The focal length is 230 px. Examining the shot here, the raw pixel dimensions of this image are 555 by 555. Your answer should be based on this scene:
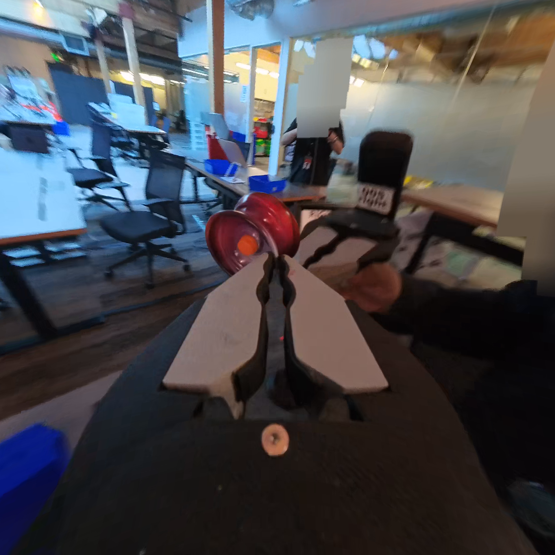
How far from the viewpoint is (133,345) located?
151.8cm

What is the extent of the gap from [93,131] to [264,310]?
3.967 metres

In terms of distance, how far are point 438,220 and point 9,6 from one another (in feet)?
25.282

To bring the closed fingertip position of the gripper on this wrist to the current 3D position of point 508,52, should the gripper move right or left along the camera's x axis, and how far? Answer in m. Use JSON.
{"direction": "right", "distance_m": 3.268}

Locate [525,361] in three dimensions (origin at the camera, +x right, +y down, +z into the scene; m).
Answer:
(0.280, 0.095, 0.262)

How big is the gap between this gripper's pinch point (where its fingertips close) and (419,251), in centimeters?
140.5

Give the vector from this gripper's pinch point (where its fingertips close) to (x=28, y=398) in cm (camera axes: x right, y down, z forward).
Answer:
(-127.6, 63.6, 103.9)

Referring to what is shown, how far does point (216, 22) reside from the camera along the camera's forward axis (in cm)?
308.5

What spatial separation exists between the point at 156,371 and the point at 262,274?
5.9 cm

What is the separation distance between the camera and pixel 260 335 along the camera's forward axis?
7.9cm

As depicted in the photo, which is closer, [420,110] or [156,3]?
[420,110]

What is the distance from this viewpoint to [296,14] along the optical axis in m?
3.543

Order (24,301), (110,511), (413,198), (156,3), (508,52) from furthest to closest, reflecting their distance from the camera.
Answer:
(156,3), (508,52), (24,301), (413,198), (110,511)

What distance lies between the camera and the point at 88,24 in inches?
187.23

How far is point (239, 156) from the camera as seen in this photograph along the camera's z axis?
2077 millimetres

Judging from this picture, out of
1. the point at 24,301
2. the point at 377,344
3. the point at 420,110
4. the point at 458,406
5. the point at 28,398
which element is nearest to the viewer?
the point at 377,344

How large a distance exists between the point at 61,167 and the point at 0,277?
141.8 cm

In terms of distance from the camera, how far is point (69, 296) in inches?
71.10

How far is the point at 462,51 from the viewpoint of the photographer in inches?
111.03

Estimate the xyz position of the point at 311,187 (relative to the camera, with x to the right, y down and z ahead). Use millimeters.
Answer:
(355, -934, 2415)

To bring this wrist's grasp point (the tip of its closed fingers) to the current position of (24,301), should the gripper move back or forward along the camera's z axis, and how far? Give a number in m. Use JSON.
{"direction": "forward", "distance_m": 1.135}

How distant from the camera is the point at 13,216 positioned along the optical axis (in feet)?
4.034

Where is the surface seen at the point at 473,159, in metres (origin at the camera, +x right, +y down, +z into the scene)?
(2.058, -1.240, 2.440)

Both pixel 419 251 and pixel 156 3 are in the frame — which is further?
pixel 156 3

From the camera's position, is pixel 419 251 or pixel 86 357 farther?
pixel 86 357

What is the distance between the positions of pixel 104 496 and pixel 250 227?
119 mm

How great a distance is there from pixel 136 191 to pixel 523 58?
6165 millimetres
